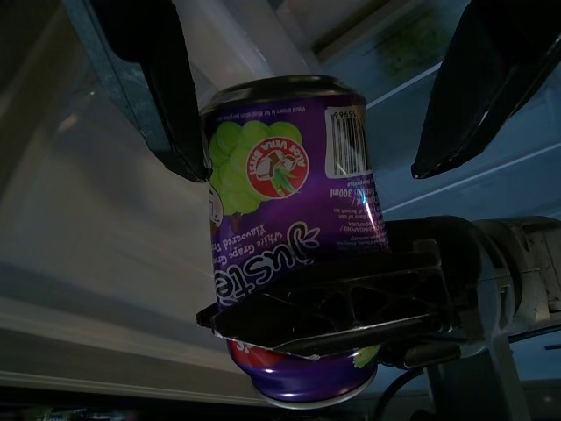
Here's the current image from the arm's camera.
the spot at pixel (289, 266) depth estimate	10.1 cm
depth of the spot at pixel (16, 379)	20.3 cm
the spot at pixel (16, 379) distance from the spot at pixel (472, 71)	26.8 cm
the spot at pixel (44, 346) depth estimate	21.8 cm
